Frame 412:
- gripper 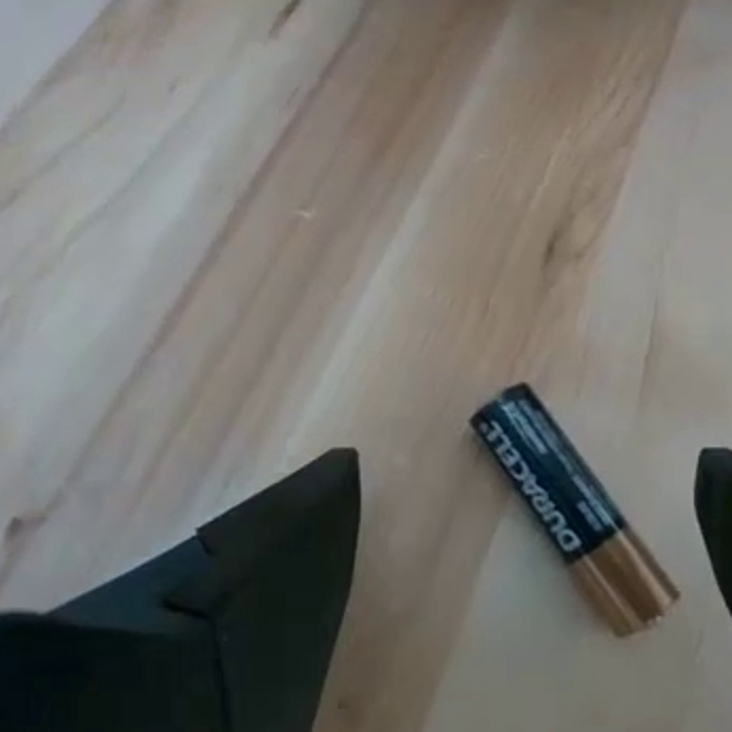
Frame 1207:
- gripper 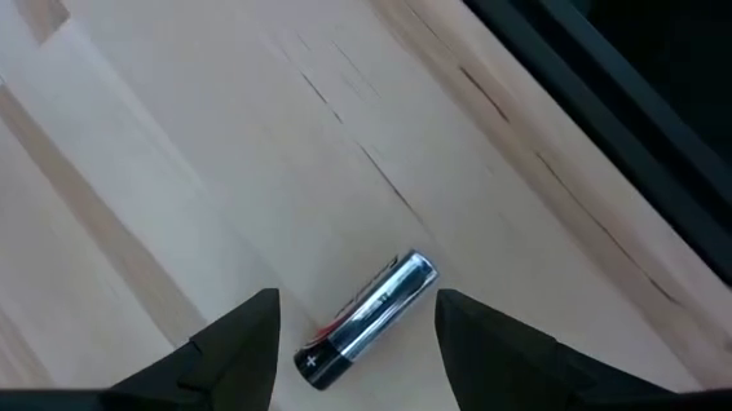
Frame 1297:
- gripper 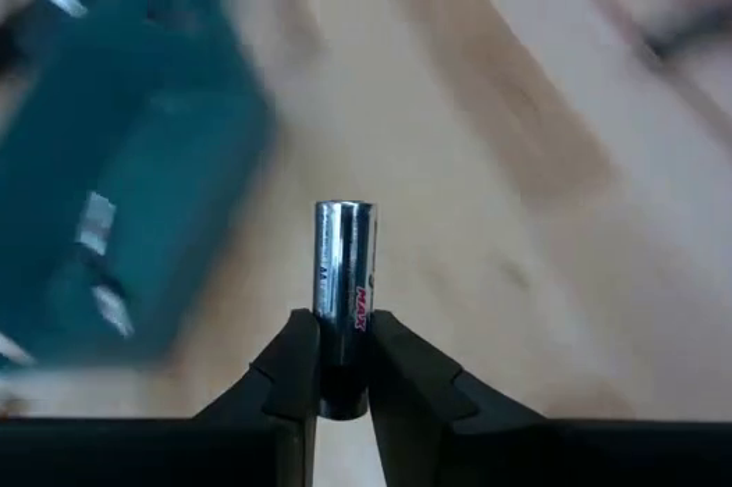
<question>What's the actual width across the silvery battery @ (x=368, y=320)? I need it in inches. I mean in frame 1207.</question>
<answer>~0.5 inches</answer>
